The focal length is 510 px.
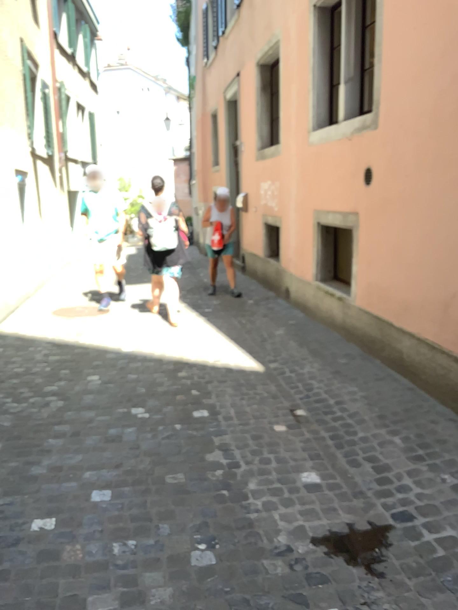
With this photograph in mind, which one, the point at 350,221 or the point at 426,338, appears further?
the point at 350,221

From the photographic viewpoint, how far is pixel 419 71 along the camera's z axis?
11.1 feet

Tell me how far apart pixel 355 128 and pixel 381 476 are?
118 inches

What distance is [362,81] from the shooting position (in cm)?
434

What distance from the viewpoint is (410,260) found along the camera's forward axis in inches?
142

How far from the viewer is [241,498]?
95.8 inches

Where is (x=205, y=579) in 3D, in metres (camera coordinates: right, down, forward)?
(-0.09, 1.03, 1.91)

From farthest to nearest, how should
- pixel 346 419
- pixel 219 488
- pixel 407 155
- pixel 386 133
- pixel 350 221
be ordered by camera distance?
1. pixel 350 221
2. pixel 386 133
3. pixel 407 155
4. pixel 346 419
5. pixel 219 488

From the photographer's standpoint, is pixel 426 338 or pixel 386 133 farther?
pixel 386 133

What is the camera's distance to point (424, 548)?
209 cm

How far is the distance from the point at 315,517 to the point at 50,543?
3.71 feet

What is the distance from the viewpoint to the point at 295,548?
2.11 metres

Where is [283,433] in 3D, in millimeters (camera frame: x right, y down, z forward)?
(326, 790, 3107)

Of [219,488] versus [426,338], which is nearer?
[219,488]

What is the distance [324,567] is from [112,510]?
948 millimetres

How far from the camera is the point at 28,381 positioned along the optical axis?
3.85m

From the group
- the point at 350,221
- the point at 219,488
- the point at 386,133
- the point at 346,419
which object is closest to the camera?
the point at 219,488

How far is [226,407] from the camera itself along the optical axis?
3500mm

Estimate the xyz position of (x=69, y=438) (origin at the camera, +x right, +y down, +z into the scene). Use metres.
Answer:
(-0.93, 0.78, 2.97)

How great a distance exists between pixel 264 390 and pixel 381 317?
1.15 m

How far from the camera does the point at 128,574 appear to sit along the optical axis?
192cm

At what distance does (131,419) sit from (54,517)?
41.5 inches

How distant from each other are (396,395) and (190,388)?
1.46 metres
